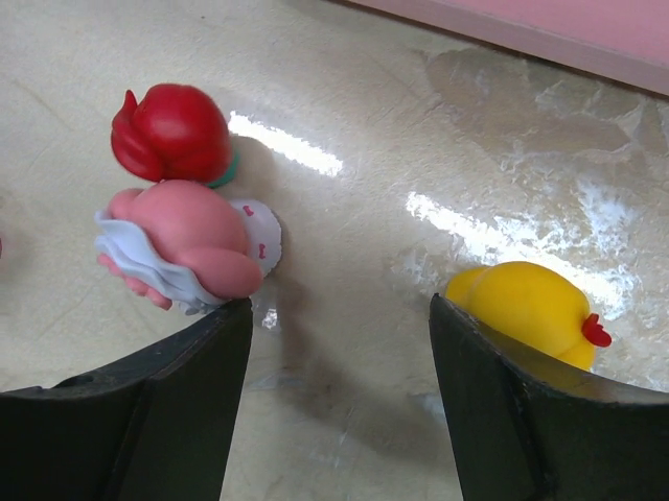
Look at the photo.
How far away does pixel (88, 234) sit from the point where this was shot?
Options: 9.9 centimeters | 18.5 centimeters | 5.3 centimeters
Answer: 18.5 centimeters
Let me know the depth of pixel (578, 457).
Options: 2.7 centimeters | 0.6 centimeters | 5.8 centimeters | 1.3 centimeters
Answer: 5.8 centimeters
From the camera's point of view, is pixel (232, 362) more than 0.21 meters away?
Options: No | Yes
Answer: No
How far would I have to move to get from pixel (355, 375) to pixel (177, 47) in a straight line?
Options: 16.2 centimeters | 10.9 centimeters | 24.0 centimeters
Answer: 16.2 centimeters
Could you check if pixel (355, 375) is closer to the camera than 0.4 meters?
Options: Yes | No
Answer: Yes
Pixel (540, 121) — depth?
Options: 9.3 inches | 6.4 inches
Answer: 6.4 inches
